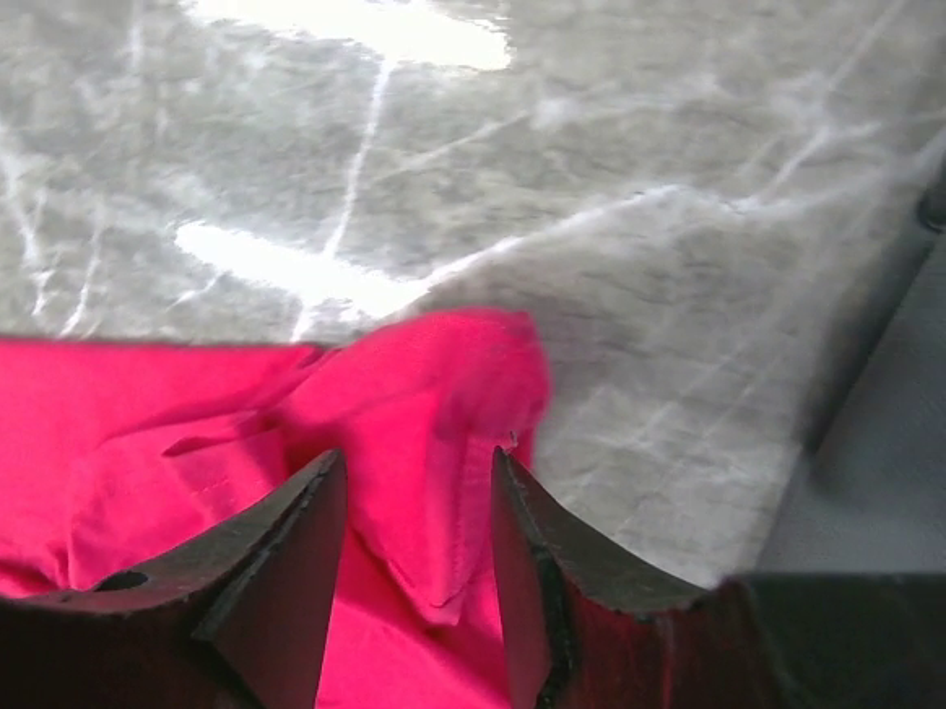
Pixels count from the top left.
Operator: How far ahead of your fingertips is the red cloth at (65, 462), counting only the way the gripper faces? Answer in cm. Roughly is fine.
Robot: Roughly 6 centimeters.
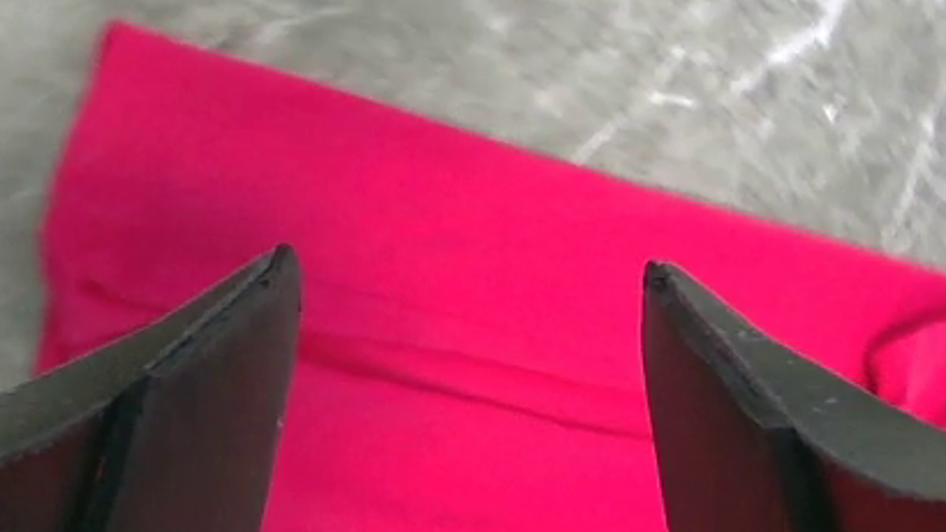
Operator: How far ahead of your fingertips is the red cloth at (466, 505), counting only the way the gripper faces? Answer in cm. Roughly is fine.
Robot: Roughly 5 centimeters.
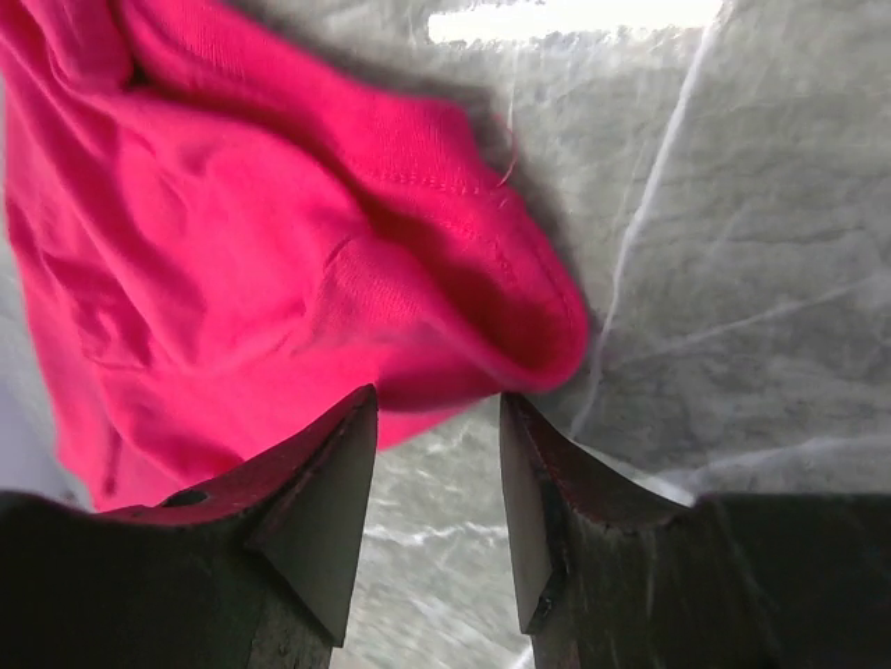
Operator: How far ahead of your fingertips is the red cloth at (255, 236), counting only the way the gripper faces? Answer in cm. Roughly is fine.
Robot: Roughly 5 centimeters.
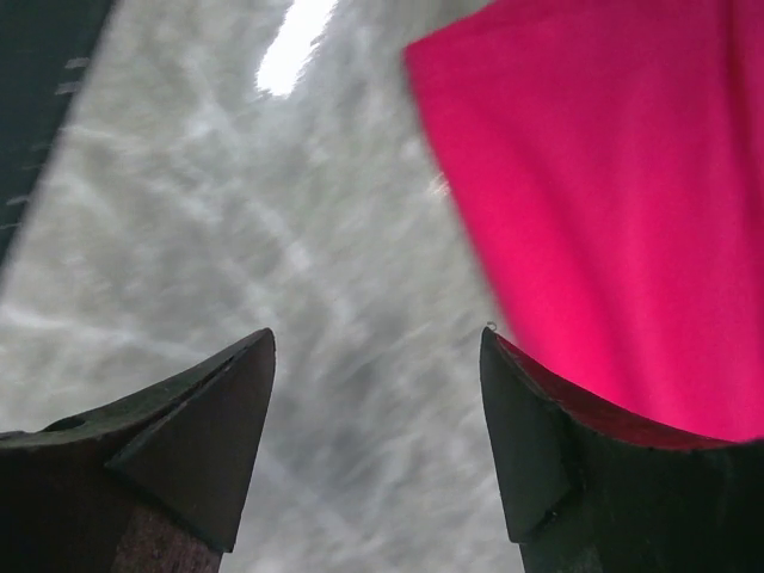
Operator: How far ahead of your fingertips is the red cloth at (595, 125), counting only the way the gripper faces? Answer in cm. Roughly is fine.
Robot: Roughly 11 centimeters.
